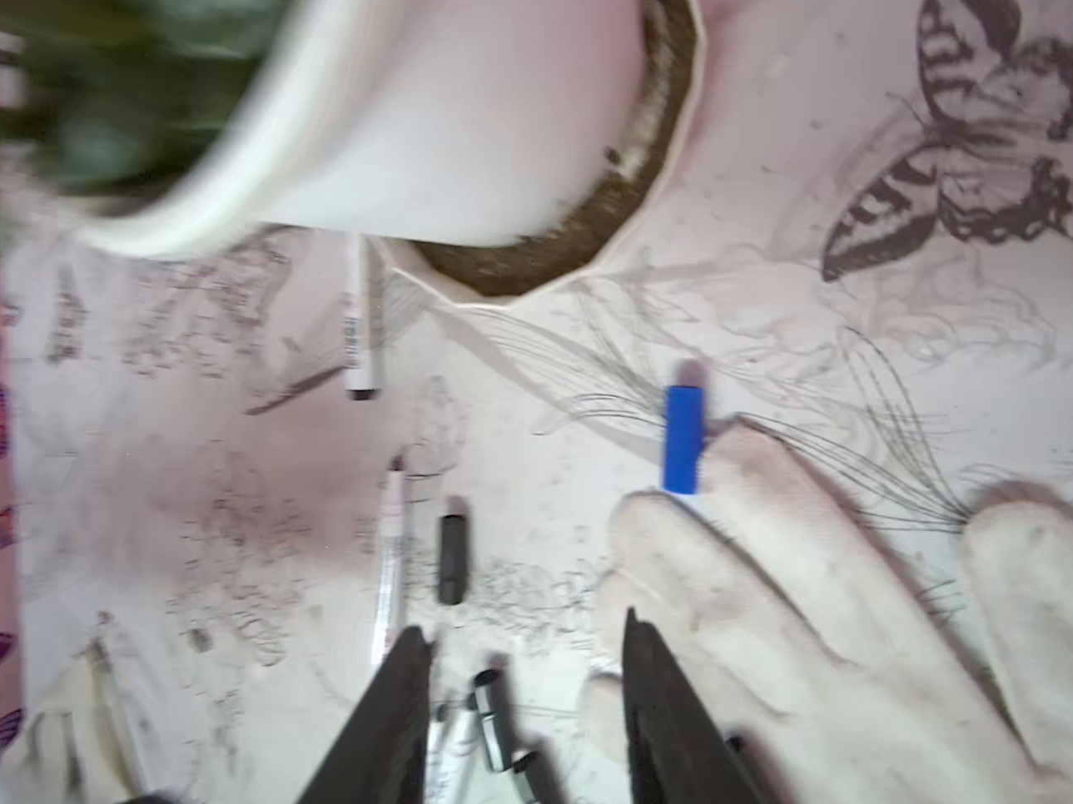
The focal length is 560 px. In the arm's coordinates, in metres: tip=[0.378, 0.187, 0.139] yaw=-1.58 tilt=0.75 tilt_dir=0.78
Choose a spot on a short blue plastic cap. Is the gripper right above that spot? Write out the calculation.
Short blue plastic cap: pixel (682, 439)
Where the gripper would land: (703, 505)
Gap right in the picture ≈ -0.006 m
Gap up in the picture ≈ 0.021 m
Picture right, in the arm's axes = (cos(yaw), sin(yaw)) = (cos(-1.58), sin(-1.58)) = (-0.009, -1.000)
Picture up, in the arm's axes = (-sin(yaw), cos(yaw)) = (1.000, -0.009)
Move = gap right × picture right + gap up × picture up = -0.006 × (-0.009, -1.000) + 0.021 × (1.000, -0.009) = (0.021, 0.006) m
New position = tip + move = (0.378, 0.187) + (0.021, 0.006) = (0.399, 0.193) m
Distance to move = √(0.021² + 0.006²) = 0.022 m
Lined up (within 0.02 m)? 0.022 ≥ 0.02, so no
